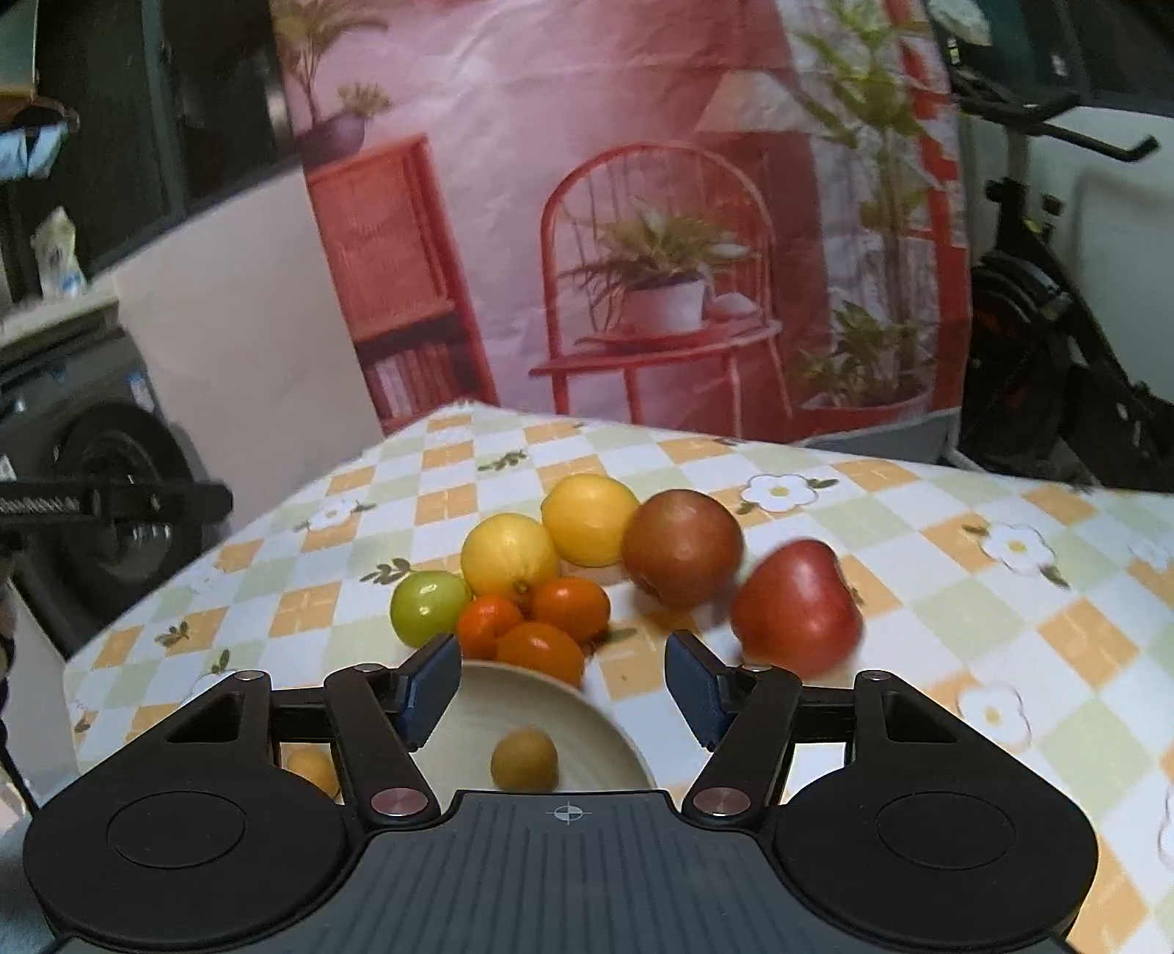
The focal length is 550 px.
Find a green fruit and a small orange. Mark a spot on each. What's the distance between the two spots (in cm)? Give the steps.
Green fruit: pixel (430, 601), depth ≈ 28.8 cm
Small orange: pixel (572, 604), depth ≈ 27.6 cm
Difference across the image ≈ 7.6 cm
Depth difference = 28.8 − 27.6 = 1.2 cm
Straight-line distance = √(difference across the image² + depth difference²) = √(7.6² + 1.2²) = 7.7 cm
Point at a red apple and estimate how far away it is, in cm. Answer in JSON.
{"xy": [797, 617], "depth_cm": 20.7}
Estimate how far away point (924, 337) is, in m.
0.927
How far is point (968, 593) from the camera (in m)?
0.244
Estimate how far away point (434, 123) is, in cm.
67.9
